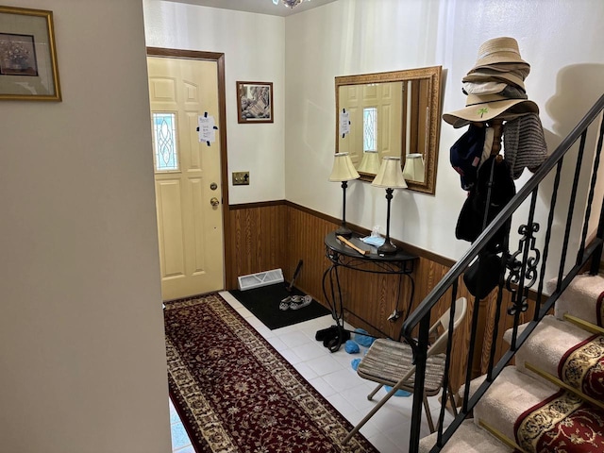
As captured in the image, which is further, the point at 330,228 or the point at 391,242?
the point at 330,228

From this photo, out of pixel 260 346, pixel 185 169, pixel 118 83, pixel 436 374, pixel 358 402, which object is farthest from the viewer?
pixel 185 169

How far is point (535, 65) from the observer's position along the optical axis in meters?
2.12

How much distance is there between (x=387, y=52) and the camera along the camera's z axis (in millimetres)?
2982

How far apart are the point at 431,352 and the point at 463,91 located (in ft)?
3.92

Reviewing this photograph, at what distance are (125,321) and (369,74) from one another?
2.33 m

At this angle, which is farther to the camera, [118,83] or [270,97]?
[270,97]

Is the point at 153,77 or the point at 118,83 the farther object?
the point at 153,77

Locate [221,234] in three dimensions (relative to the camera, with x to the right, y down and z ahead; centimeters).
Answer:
(-77, 8, 427)

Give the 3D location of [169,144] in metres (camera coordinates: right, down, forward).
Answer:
(-1.14, -0.70, 3.85)

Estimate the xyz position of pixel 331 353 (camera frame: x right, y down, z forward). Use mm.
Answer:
(215, 916, 3238)

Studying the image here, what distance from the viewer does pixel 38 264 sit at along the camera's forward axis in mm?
1532

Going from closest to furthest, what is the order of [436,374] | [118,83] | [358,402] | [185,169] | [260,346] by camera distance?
[118,83] → [436,374] → [358,402] → [260,346] → [185,169]

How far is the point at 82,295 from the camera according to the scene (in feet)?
5.32

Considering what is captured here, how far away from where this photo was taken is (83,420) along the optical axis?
172cm

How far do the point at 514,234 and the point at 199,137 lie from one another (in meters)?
2.72

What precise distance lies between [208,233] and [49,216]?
268cm

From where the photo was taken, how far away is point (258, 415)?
2553 millimetres

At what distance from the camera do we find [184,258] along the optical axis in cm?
412

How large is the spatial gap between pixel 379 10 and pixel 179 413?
2820 millimetres

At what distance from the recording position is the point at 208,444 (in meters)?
2.31

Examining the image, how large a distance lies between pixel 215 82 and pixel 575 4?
280 cm

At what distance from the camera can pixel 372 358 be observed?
2.42 meters
